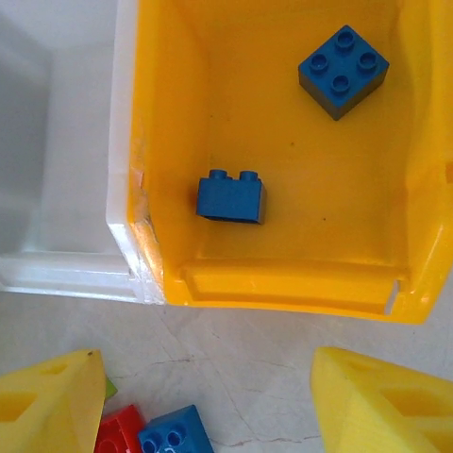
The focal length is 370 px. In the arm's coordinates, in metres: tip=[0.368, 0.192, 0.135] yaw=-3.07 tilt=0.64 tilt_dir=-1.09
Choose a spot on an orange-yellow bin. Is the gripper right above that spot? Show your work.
Orange-yellow bin: at (280, 284)
Where the gripper would land: (267, 314)
Offset right in the image ≈ 0.012 m
Offset up in the image ≈ 0.017 m
Image right, in the arm's axes = (cos(yaw), sin(yaw)) = (cos(-3.07), sin(-3.07)) = (-0.997, -0.072)
Image up, in the arm's axes = (-sin(yaw), cos(yaw)) = (0.072, -0.997)
Move = offset right × image right + offset up × image up = 0.012 × (-0.997, -0.072) + 0.017 × (0.072, -0.997) = (-0.011, -0.018) m
Target = tip + move = (0.368, 0.192) + (-0.011, -0.018) = (0.357, 0.174) m
Length of the move = √((-0.011)² + (-0.018)²) = 0.021 m
Lined up (within 0.02 m)? 0.021 ≥ 0.02, so no
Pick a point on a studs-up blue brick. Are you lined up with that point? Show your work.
Studs-up blue brick: at (343, 71)
Where the gripper would land: (267, 314)
Offset right in the image ≈ 0.045 m
Offset up in the image ≈ 0.121 m
Image right, in the arm's axes = (cos(yaw), sin(yaw)) = (cos(-3.07), sin(-3.07)) = (-0.997, -0.072)
Image up, in the arm's axes = (-sin(yaw), cos(yaw)) = (0.072, -0.997)
Move = offset right × image right + offset up × image up = 0.045 × (-0.997, -0.072) + 0.121 × (0.072, -0.997) = (-0.036, -0.124) m
Target = tip + move = (0.368, 0.192) + (-0.036, -0.124) = (0.332, 0.068) m
Length of the move = √((-0.036)² + (-0.124)²) = 0.129 m
Lined up (within 0.02 m)? 0.129 ≥ 0.02, so no
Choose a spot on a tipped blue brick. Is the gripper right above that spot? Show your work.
Tipped blue brick: at (229, 196)
Where the gripper would land: (267, 314)
Offset right in the image ≈ -0.012 m
Offset up in the image ≈ 0.060 m
Image right, in the arm's axes = (cos(yaw), sin(yaw)) = (cos(-3.07), sin(-3.07)) = (-0.997, -0.072)
Image up, in the arm's axes = (-sin(yaw), cos(yaw)) = (0.072, -0.997)
Move = offset right × image right + offset up × image up = -0.012 × (-0.997, -0.072) + 0.060 × (0.072, -0.997) = (0.016, -0.059) m
Target = tip + move = (0.368, 0.192) + (0.016, -0.059) = (0.384, 0.133) m
Length of the move = √(0.016² + (-0.059)²) = 0.061 m
Lined up (within 0.02 m)? 0.061 ≥ 0.02, so no
